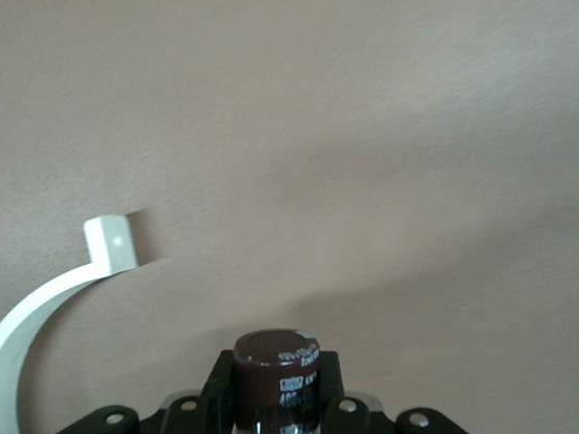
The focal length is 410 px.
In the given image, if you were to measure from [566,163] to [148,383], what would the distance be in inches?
8.98

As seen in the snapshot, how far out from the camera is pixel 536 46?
185mm

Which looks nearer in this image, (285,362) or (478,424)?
(285,362)

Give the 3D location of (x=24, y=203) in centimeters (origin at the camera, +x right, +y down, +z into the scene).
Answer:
(-12.4, -0.6, 19.5)

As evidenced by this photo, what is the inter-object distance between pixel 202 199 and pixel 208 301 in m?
0.049

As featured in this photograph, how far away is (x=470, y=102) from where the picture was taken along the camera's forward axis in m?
0.187

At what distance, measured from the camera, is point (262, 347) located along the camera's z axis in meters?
0.138

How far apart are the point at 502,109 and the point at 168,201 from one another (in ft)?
0.529

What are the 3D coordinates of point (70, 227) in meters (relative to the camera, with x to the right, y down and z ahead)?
(-0.104, 0.005, 0.195)

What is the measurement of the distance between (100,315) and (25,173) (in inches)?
2.95

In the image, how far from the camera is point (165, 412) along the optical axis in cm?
11.9

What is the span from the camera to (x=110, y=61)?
0.189 meters

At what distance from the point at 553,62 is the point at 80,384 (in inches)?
10.74

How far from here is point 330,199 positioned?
192 millimetres

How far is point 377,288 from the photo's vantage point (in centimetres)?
19.4

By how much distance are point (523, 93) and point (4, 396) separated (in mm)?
280

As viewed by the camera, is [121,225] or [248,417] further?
[121,225]

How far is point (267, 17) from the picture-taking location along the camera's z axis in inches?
7.35

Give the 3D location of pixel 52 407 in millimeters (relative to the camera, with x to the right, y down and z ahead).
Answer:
(-118, 95, 201)

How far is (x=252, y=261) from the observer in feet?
0.638
